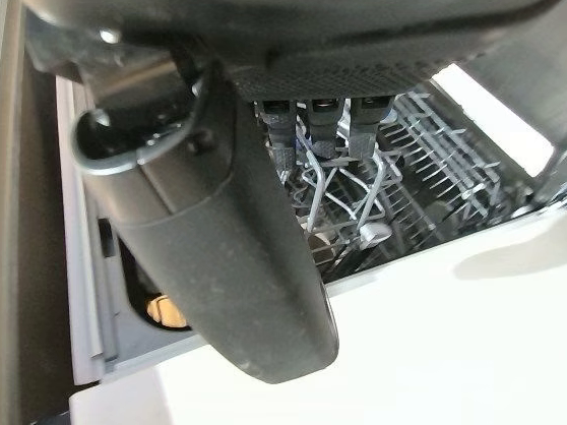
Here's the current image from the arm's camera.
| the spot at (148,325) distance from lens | 0.173 m. |
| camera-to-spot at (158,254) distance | 0.066 m. |
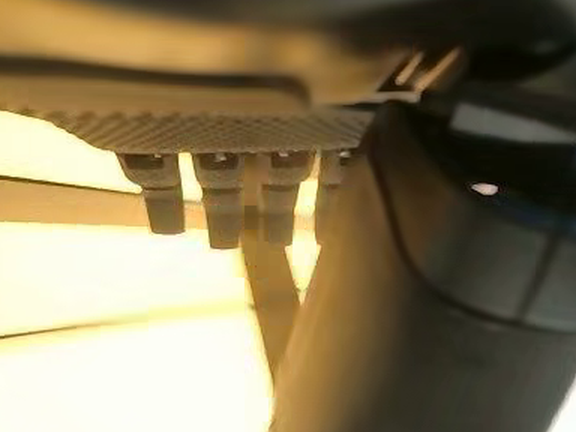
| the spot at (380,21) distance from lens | 0.050 m. |
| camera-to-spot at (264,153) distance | 0.112 m. |
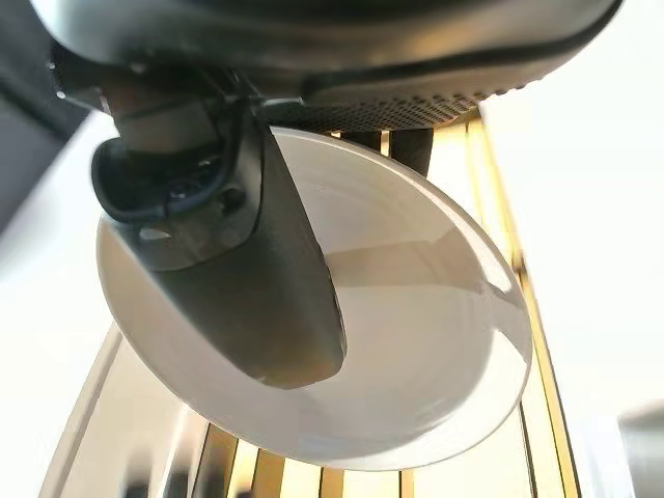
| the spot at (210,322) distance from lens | 0.067 m. |
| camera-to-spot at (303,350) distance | 0.081 m. |
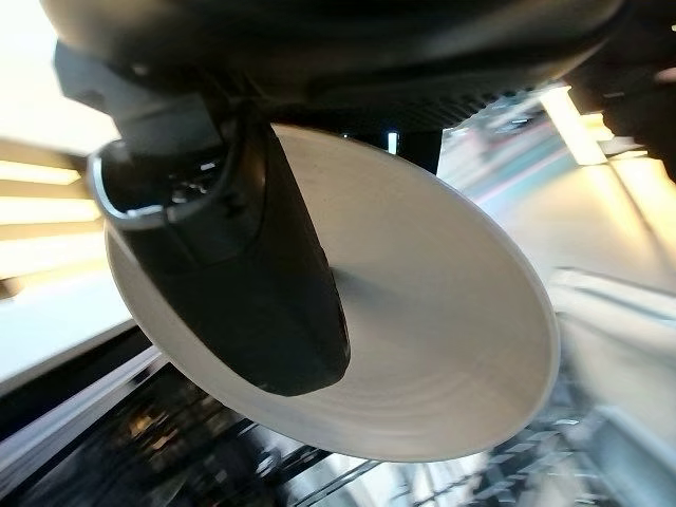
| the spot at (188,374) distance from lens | 0.185 m. |
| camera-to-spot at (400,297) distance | 0.134 m. |
